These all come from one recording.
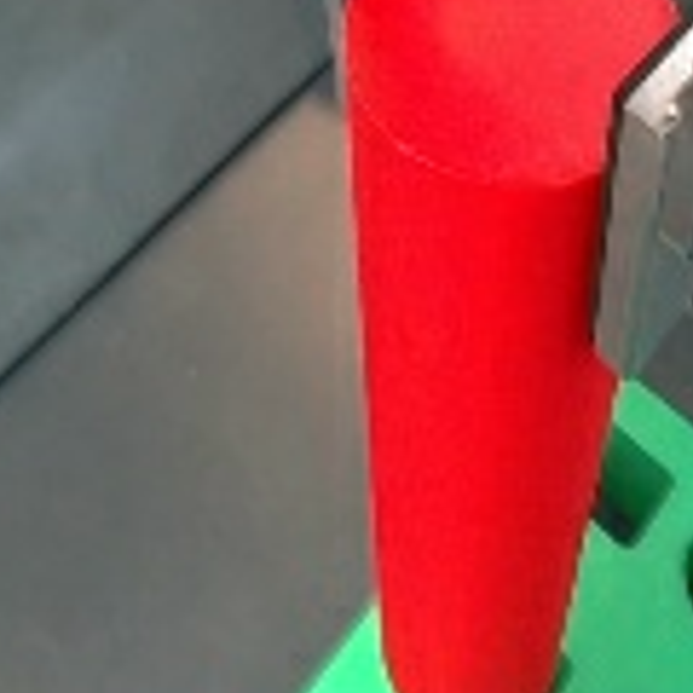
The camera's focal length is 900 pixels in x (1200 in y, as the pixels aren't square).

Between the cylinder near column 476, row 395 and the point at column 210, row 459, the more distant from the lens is the point at column 210, row 459.
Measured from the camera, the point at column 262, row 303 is 0.51 meters away.
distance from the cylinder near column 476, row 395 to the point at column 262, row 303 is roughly 0.37 meters
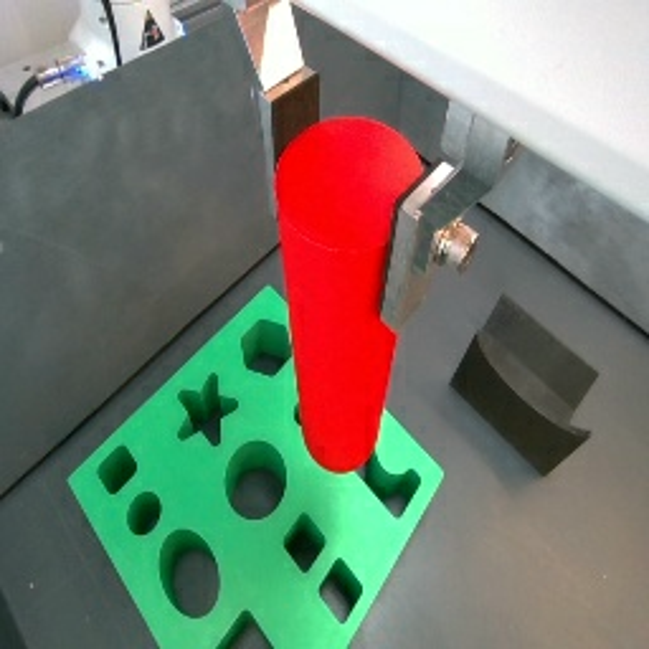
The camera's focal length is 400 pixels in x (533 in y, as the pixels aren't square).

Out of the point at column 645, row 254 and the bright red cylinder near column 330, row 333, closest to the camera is the bright red cylinder near column 330, row 333.
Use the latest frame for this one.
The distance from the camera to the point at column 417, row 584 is 0.36 meters.
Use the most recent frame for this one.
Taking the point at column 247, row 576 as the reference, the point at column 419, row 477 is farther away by 0.05 meters.
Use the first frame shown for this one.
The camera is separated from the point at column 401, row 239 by 0.13 meters.
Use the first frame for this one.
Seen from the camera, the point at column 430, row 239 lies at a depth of 0.13 meters.
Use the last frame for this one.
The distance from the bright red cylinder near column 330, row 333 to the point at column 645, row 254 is 0.50 meters.
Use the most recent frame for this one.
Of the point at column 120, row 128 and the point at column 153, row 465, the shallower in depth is the point at column 153, row 465.
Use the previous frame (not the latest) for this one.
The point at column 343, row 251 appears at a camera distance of 0.52 meters.
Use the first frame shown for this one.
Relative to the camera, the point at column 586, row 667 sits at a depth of 0.34 meters.
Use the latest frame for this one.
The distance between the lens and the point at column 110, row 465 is 0.35 meters.
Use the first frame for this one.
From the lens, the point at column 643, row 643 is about 0.34 meters away.
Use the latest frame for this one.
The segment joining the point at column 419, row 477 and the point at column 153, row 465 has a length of 0.23 meters.
